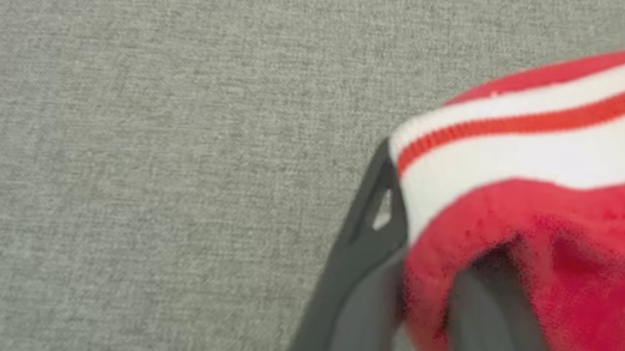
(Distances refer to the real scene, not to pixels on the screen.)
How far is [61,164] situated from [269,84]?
0.058 metres

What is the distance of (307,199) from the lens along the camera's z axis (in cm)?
15.4

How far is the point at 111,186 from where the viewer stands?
0.161m

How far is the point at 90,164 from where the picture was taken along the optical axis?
0.540ft

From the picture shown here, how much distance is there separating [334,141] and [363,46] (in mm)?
33

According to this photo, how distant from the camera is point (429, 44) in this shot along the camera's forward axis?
17.0 cm

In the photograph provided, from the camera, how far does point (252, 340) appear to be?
5.63 inches

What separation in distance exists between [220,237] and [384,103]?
57 mm

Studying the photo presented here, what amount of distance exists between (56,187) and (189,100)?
4.0 cm

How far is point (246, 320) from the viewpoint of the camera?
0.475 ft

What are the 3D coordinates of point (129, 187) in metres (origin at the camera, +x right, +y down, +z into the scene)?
(-0.047, 0.003, 0.161)

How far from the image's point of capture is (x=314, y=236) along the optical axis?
0.150 m

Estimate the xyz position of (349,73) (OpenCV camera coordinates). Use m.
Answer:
(0.011, -0.030, 0.169)

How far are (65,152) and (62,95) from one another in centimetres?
1.9

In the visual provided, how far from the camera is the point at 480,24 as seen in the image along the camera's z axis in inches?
6.77

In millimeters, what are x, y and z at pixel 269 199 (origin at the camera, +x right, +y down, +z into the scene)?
(-10, 6, 155)

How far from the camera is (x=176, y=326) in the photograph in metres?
0.146

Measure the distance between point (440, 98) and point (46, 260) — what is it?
109 mm
